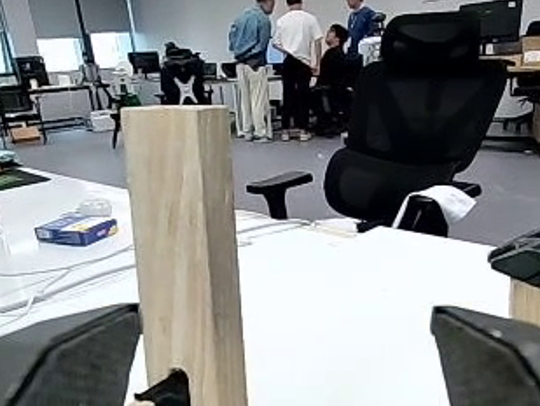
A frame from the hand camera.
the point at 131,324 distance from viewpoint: 9.3 centimetres
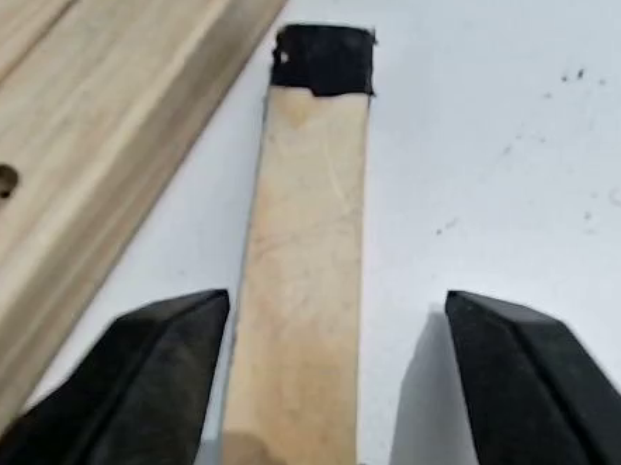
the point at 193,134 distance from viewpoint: 12.7 centimetres
